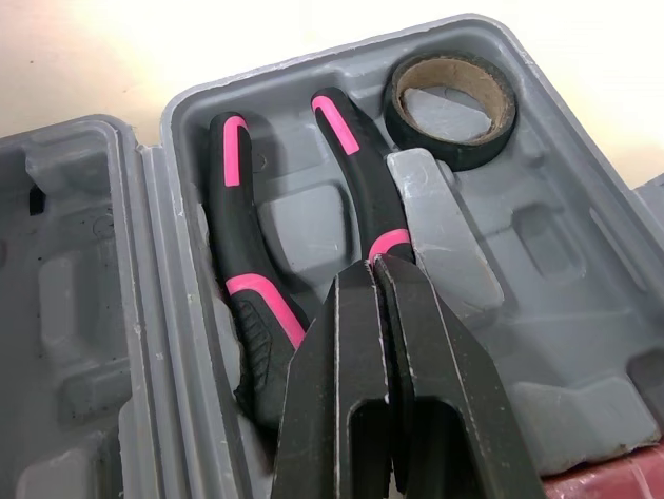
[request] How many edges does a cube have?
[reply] 12 edges
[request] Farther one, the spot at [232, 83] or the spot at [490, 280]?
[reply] Farther: the spot at [232, 83]
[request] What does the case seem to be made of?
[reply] It seems to be made of moulded plastic.
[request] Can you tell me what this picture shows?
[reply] An open tool case holds a two-handled hand tool and a roll of tape, with the jaws of a gripper in front.
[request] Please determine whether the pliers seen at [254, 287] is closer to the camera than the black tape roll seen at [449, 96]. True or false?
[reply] true
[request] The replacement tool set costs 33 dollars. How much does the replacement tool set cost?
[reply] 33 dollars
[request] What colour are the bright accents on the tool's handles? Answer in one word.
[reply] Pink
